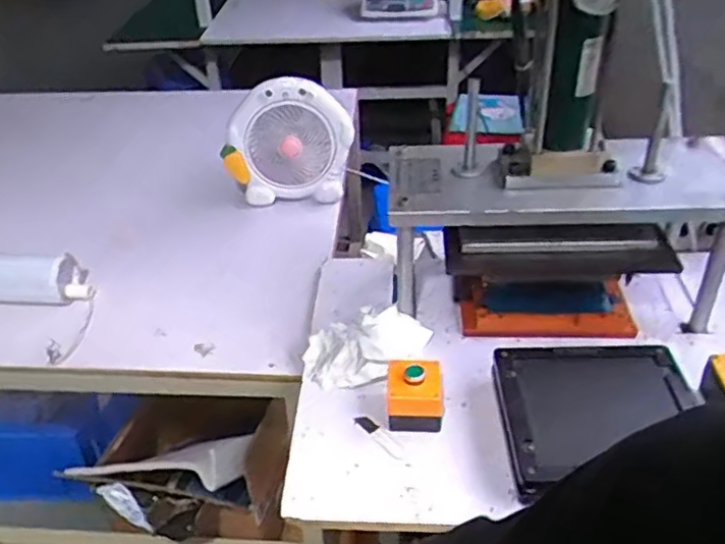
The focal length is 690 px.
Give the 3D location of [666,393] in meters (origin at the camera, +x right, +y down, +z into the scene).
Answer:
(0.388, 0.156, 0.895)

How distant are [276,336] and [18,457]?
2.183 ft

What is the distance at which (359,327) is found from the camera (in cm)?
103.1

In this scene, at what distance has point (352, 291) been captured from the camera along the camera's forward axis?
1.17 metres

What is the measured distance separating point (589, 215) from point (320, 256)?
559 millimetres

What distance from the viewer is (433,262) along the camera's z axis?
1305mm

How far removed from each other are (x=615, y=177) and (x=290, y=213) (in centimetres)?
63.2

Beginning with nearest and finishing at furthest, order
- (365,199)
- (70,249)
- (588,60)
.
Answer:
1. (588,60)
2. (70,249)
3. (365,199)

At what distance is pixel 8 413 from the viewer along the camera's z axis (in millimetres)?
1476

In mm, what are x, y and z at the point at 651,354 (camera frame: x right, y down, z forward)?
(392, 112, 951)

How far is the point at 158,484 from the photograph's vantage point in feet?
4.10

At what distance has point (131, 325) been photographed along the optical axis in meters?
1.30

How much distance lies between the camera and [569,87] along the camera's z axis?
41.73 inches

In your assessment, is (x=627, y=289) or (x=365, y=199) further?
(x=365, y=199)

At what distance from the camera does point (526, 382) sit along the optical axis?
0.88 meters

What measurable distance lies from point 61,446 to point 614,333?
3.808 ft

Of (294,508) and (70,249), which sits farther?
(70,249)

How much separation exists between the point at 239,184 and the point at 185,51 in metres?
1.16

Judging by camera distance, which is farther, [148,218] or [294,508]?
[148,218]

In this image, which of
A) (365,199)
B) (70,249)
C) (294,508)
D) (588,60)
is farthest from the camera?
(365,199)

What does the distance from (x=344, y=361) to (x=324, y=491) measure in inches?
8.10

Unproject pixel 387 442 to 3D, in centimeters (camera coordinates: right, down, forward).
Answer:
(3.2, 22.4, 90.2)

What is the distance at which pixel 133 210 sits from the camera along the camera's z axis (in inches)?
52.79
